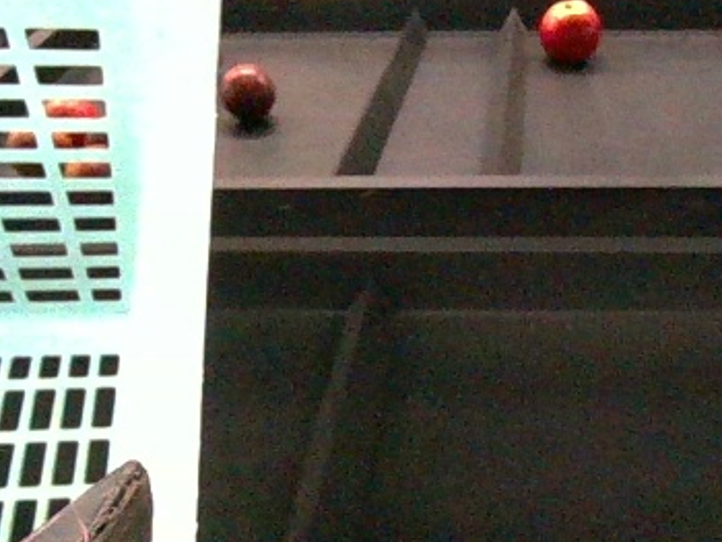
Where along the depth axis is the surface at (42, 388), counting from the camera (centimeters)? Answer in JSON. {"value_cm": 39.1}
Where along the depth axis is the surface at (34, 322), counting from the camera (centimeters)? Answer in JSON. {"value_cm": 40.7}
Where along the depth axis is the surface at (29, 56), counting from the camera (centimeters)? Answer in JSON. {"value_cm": 31.0}
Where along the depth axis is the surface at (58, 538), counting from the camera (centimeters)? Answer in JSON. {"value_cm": 8.2}
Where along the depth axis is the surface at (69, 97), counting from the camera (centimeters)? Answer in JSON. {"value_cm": 32.4}
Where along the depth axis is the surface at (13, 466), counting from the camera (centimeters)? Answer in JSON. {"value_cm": 36.4}
